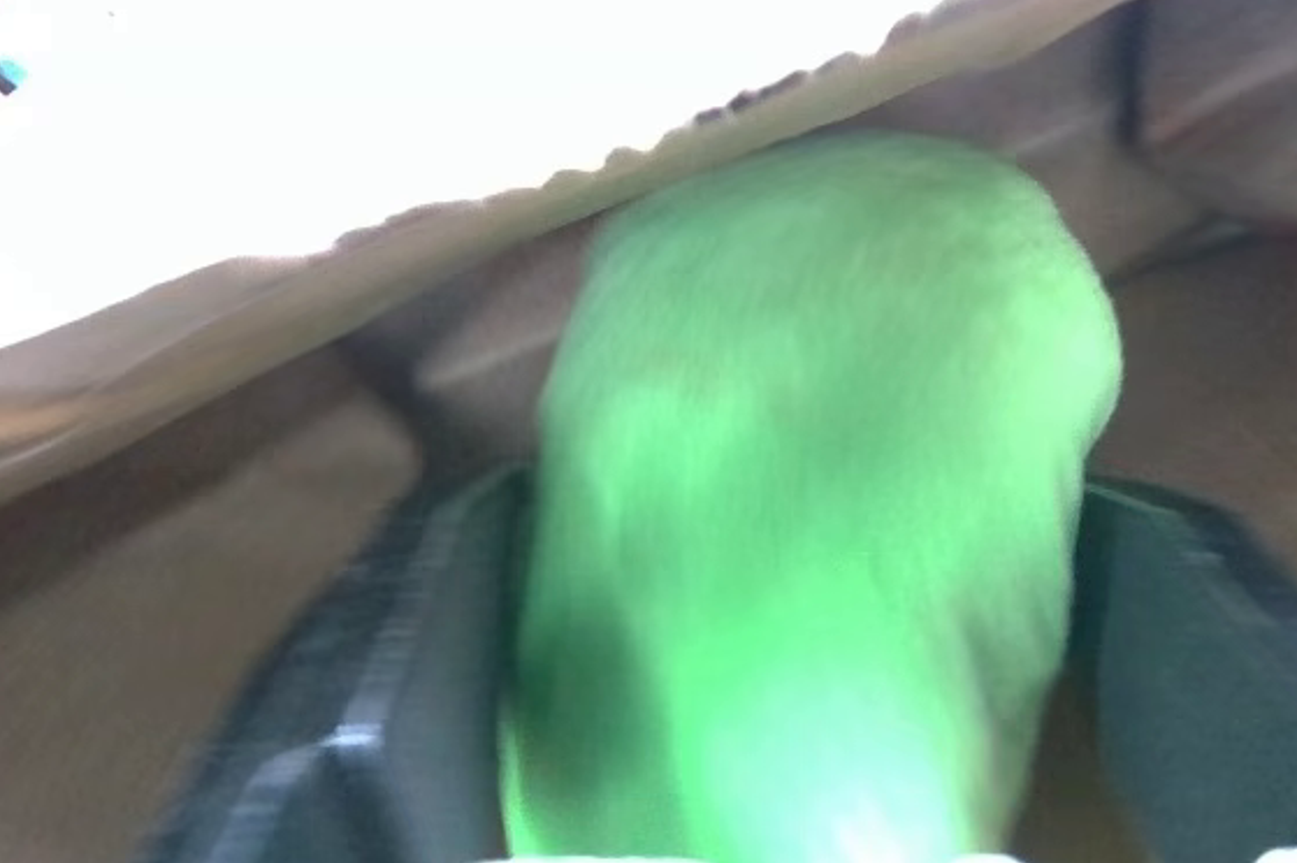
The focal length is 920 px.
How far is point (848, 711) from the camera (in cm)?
6.9
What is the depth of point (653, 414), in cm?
8.1
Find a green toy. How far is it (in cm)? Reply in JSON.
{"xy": [813, 527], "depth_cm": 7.5}
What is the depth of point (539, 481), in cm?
8.7
